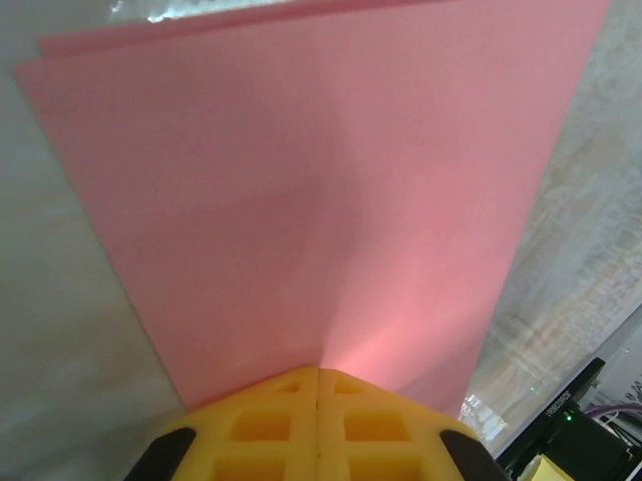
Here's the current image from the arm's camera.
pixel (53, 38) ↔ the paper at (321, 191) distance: 0.04 meters.
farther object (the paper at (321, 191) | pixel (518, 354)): Pixel (518, 354).
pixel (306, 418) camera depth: 0.07 meters.
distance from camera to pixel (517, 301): 0.16 meters.
